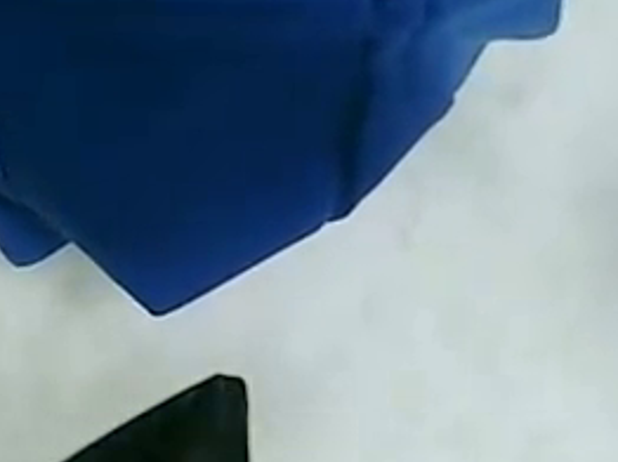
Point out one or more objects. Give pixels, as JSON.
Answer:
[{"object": "crumpled blue shirt", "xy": [192, 50]}]

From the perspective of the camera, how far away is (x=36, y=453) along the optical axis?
0.551 ft

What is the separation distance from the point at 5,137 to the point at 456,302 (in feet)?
0.248

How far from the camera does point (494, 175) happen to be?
16.9cm

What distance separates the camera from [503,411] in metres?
0.174

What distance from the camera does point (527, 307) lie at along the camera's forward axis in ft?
0.566

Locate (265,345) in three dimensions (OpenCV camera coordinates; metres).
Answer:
(-0.007, 0.018, 0.169)

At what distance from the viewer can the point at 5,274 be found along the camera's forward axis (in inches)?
6.46

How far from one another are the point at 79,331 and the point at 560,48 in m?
0.087

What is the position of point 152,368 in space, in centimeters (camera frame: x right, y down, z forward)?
(-2.5, 2.2, 16.8)

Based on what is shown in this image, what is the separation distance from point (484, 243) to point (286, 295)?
3.3 cm

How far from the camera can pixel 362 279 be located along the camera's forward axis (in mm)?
169

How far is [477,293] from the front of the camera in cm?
17.1

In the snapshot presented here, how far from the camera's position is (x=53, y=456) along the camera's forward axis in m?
0.168
